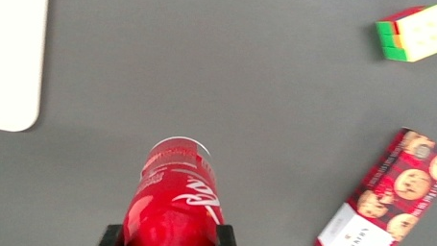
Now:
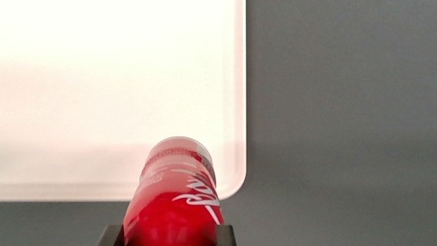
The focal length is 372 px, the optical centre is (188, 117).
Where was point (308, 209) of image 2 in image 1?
[87, 154]
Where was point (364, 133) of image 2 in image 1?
[134, 102]
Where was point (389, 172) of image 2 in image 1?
[150, 136]
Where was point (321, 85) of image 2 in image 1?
[104, 59]
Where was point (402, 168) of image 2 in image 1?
[161, 135]
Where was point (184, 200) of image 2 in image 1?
moved
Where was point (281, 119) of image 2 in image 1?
[72, 80]
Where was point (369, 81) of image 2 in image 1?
[141, 63]
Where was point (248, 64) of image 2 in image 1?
[50, 32]
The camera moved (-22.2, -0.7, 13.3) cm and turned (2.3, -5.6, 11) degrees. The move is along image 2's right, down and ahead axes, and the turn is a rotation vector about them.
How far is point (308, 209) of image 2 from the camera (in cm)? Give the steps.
In image 1: (87, 154)
Lens distortion: small
With the camera's turn undone = (87, 154) rotated by (-2.3, 5.6, -11) degrees = (135, 183)
Disparity in x = 135 - 308 = -173 px
Pixels from centre = 135 - 188 = -53 px
Depth = (focal length * move right - pixels from centre * move ahead) / disparity = (372 * (-22.2) - (-53) * 13.3) / (-173) = (-8258.4 - (-704.9)) / (-173) = -7553.5 / (-173) = 43.7 cm
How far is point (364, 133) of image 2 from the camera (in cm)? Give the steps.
In image 1: (134, 102)
Lens distortion: small
With the camera's turn undone = (134, 102) rotated by (-2.3, 5.6, -11) degrees = (170, 124)
Disparity in x = 170 - 364 = -194 px
Pixels from centre = 170 - 188 = -18 px
Depth = (focal length * move right - pixels from centre * move ahead) / disparity = (372 * (-22.2) - (-18) * 13.3) / (-194) = (-8258.4 - (-239.4)) / (-194) = -8019 / (-194) = 41.3 cm
